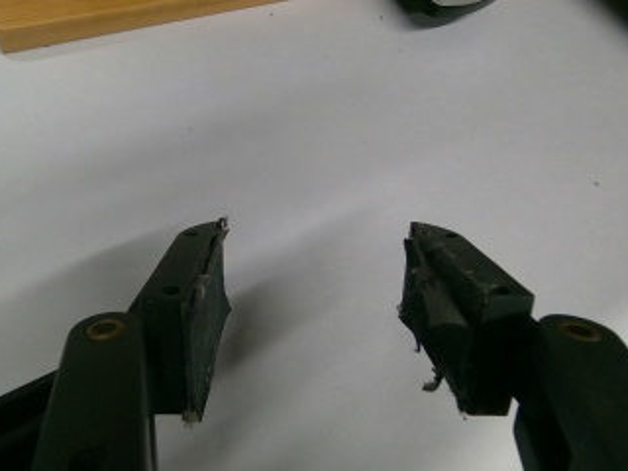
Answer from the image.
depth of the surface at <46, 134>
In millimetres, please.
Around 123 mm.
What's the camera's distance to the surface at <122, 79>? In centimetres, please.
About 13.7 cm.
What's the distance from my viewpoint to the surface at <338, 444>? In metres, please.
Estimated at 0.127 m.
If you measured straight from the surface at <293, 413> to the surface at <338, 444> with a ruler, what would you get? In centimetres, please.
About 1.7 cm apart.
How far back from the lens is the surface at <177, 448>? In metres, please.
About 0.110 m from the camera.
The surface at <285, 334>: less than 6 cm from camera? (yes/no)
No
